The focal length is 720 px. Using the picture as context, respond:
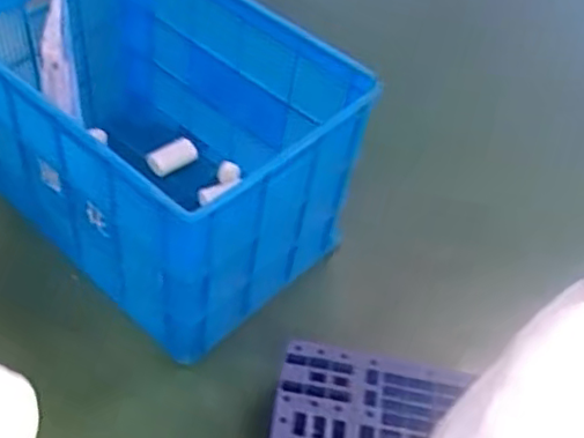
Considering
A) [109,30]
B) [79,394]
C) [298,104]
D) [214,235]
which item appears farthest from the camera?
[109,30]

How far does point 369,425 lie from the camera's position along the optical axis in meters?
1.362

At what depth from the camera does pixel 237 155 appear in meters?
1.820

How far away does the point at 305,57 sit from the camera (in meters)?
1.542

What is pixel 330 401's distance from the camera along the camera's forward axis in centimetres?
137.8

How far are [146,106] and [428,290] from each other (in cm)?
85.7

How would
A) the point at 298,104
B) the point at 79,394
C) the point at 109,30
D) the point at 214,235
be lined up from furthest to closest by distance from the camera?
the point at 109,30, the point at 298,104, the point at 79,394, the point at 214,235

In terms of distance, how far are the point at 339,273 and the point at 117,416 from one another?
0.673m

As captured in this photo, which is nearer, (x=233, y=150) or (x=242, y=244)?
(x=242, y=244)

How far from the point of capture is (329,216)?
1.693 metres

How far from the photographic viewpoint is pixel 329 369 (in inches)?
56.07

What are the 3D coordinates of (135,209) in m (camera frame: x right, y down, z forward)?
(-0.283, -0.017, 1.289)

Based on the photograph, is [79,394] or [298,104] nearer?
[79,394]

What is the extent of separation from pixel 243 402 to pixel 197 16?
870mm

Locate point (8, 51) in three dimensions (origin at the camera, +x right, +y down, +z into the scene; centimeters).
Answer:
(-63.7, -37.9, 158.0)

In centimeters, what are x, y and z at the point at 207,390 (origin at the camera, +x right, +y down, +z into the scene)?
(-17.5, 35.5, 147.9)

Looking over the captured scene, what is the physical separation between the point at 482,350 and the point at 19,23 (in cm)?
128.9

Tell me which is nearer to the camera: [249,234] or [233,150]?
[249,234]

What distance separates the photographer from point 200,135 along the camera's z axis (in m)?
1.875

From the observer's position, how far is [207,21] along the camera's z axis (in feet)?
5.400

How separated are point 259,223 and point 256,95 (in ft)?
1.373

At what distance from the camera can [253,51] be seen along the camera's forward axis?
161.5 cm

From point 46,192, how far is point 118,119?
390 millimetres
